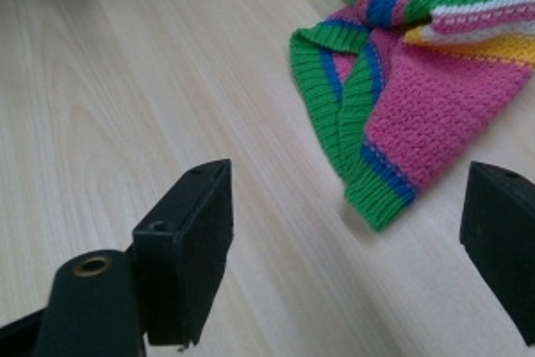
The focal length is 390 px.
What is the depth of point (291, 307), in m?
0.16
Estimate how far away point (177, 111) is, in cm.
21.0
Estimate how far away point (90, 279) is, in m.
0.06
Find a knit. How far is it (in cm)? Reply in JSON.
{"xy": [414, 65], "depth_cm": 17.2}
